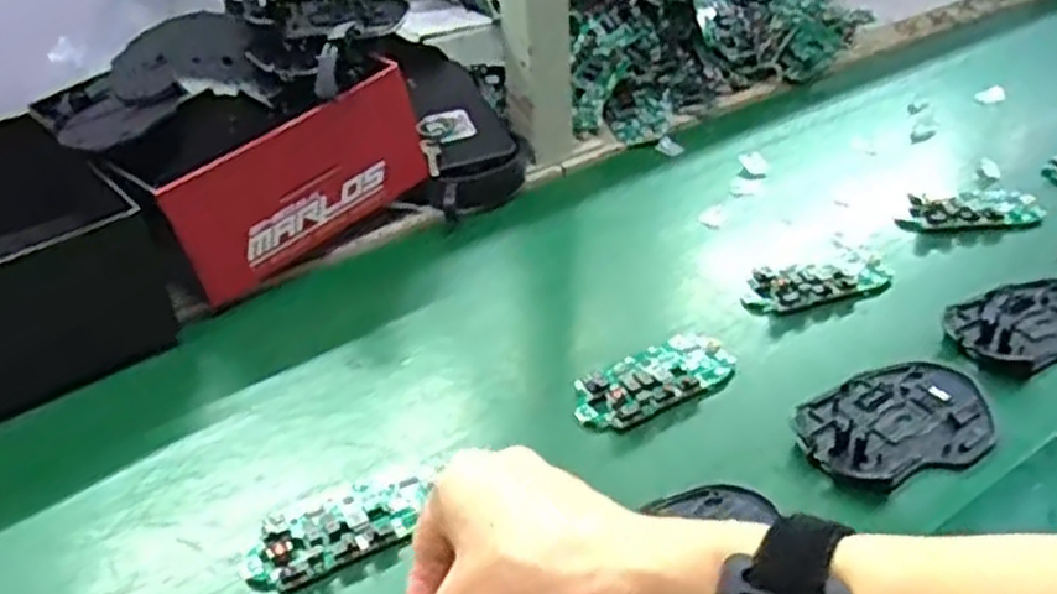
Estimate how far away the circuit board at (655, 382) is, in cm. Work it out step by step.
Edge pixels: (574, 417), (724, 348)
True size: about 9.2 cm
Size in the image = sqrt((724 - 574)^2 + (417 - 348)^2) = 165 px
Focal length: about 920 px
Distance from the camera = focal length * true size / size in the image = 920 * 9.2 / 165 = 51.3 cm
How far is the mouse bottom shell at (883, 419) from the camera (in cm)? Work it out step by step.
Edge pixels: (805, 455), (987, 401)
True size: about 9.9 cm
Size in the image = sqrt((987 - 805)^2 + (455 - 401)^2) = 190 px
Distance from the camera = focal length * true size / size in the image = 920 * 9.9 / 190 = 47.9 cm
